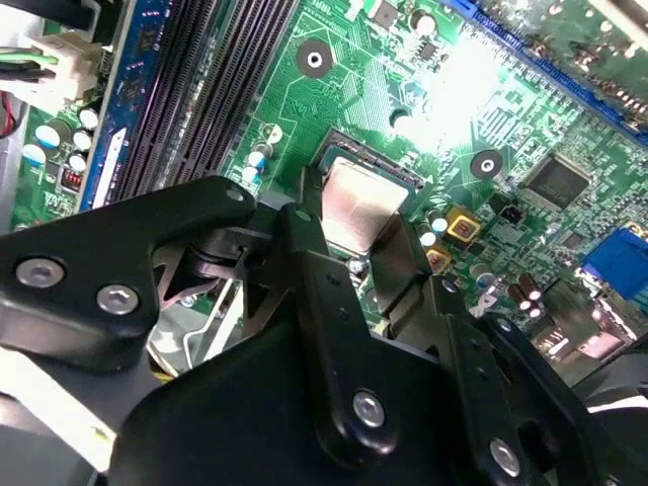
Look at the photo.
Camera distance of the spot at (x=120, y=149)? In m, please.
0.135
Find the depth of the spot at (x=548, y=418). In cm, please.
9.7
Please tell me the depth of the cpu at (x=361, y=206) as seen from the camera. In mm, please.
151
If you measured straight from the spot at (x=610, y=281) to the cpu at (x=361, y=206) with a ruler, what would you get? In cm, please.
10.8
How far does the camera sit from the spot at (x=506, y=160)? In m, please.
0.151
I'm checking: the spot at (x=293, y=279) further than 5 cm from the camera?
yes
